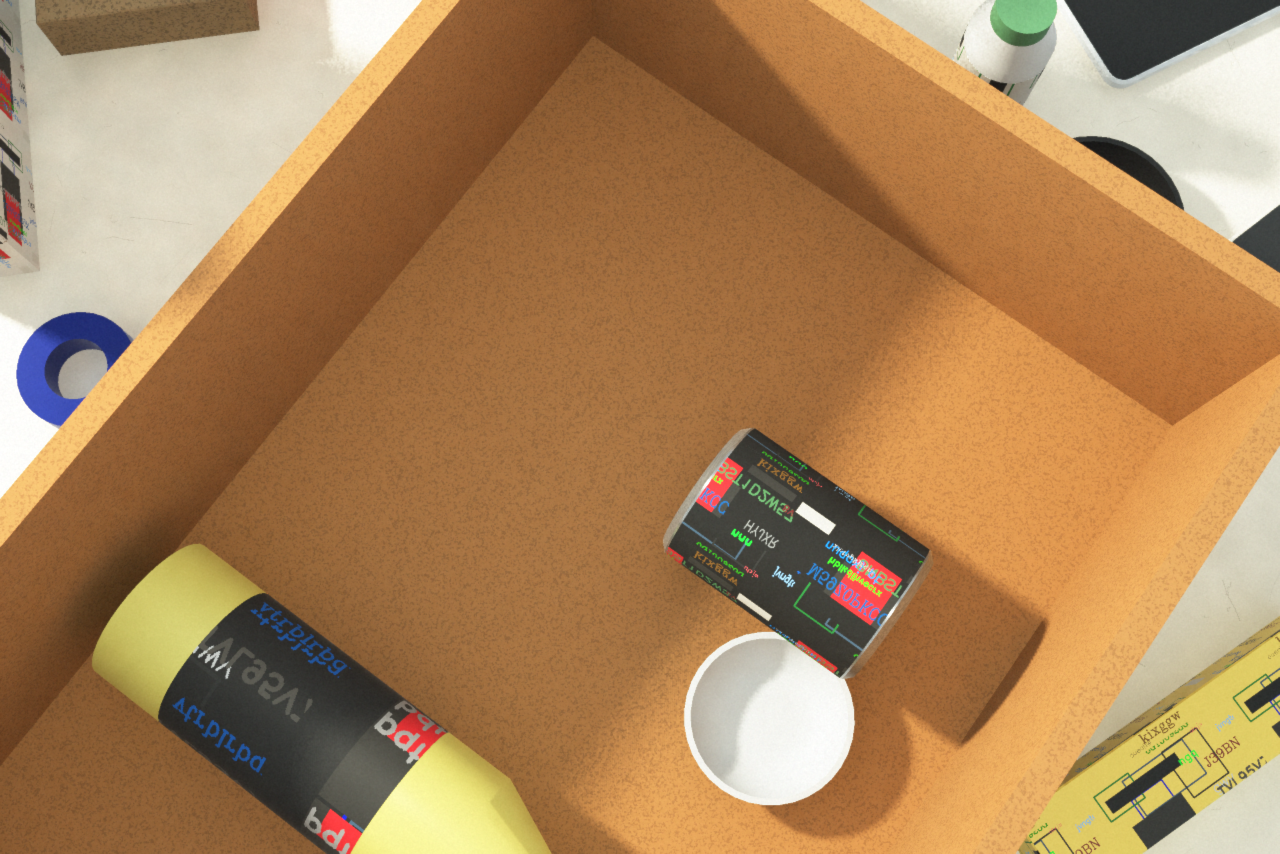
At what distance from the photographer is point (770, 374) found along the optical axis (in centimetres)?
78.4

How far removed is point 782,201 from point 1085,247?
0.600 ft

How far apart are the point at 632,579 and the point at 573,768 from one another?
0.097 m

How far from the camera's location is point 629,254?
0.799 metres

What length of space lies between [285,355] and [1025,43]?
1.291 feet

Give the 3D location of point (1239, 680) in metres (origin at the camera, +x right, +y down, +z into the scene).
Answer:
(0.284, 0.120, 0.712)

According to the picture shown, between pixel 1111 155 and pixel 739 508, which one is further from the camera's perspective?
pixel 1111 155

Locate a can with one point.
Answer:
(797, 552)

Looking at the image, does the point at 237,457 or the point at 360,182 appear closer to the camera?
the point at 360,182

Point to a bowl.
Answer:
(768, 720)

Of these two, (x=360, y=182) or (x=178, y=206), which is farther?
(x=178, y=206)

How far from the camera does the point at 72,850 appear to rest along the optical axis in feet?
2.384

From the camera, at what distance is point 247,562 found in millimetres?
759

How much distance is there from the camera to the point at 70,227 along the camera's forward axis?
80.4cm

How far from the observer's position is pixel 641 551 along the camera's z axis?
29.99 inches

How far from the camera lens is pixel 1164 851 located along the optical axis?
0.732 metres

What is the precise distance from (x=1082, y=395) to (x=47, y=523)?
504 millimetres

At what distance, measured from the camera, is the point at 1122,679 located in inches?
22.93

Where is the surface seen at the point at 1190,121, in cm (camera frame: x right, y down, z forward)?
(30.1, -16.7, 82.1)
